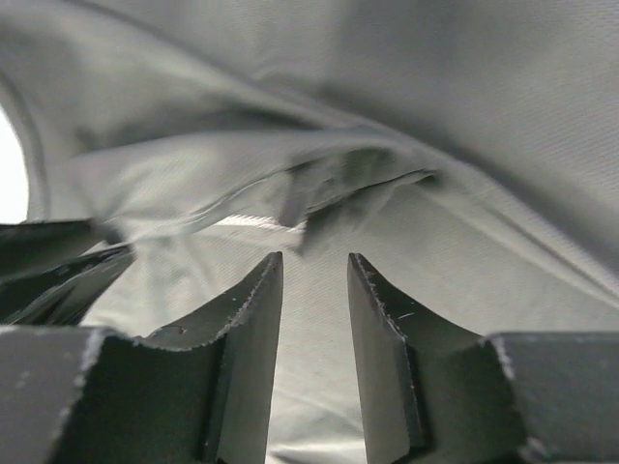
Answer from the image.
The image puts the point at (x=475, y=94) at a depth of 13.0cm.
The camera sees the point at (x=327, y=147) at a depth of 14.0cm.
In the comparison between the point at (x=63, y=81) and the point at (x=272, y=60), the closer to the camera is the point at (x=272, y=60).
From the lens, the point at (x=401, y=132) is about 14.1cm away.
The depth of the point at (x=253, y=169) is 14.7cm.
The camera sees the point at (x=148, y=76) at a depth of 15.4cm.
